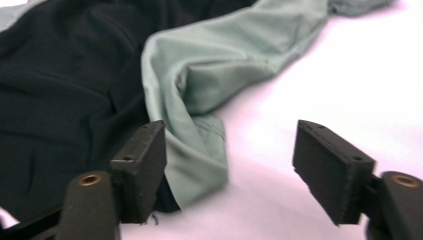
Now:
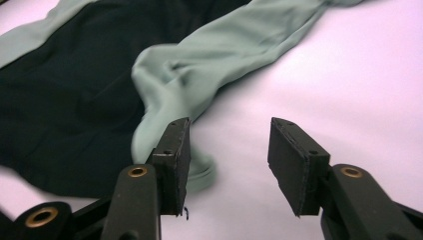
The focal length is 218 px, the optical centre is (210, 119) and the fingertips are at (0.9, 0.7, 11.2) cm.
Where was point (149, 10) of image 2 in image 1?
[139, 0]
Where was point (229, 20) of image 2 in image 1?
[233, 21]
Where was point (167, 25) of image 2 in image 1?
[159, 16]
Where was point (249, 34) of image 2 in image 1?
[251, 40]
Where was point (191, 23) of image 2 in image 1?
[185, 20]
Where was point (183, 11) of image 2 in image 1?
[177, 5]
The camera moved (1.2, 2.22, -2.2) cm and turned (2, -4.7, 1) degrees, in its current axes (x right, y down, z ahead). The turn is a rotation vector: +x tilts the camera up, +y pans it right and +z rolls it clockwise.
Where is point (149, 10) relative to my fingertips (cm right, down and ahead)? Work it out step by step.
Same point in image 1: (139, 0)
Lens distortion: small
Corrected for the turn = (139, 0) rotated by (-2, 4.7, -1) degrees = (157, 13)
Shift in x = 157 − 149 = 8 px, too small to triangulate
Depth ≈ 25.3 cm
Right of the camera ≈ -7.3 cm
Down from the camera ≈ -12.8 cm
From the fingertips = (right, down, depth) − fingertips = (-7.3, -12.8, 25.3) − (0.9, 0.7, 11.2) = (-8.2, -13.5, 14.1) cm
Between the fingers? no
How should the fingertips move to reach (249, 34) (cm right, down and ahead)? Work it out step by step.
Same point in image 1: (251, 40)
Lens distortion: small
Corrected for the turn = (251, 40) rotated by (-2, 4.7, -1) degrees = (268, 46)
Shift in x = 268 − 249 = 19 px
Pixels from centre = 268 − 210 = 58 px
Depth = (focal length × move right − pixels from centre × move ahead) ÷ shift = (218 × 1.2 − 58 × (-2.2)) ÷ 19 = (261.6 − (-127.6)) ÷ 19 = 389.2 ÷ 19 = 20.5 cm
Right of the camera = (x − centre x) × depth ÷ focal length = (249 − 210) × 20.5 ÷ 218 = 3.7 cm
Down from the camera = (y − centre y) × depth ÷ focal length = (34 − 119) × 20.5 ÷ 218 = -8.0 cm
From the fingertips = (right, down, depth) − fingertips = (3.7, -8.0, 20.5) − (0.9, 0.7, 11.2) = (2.8, -8.7, 9.3) cm
Between the fingers? no
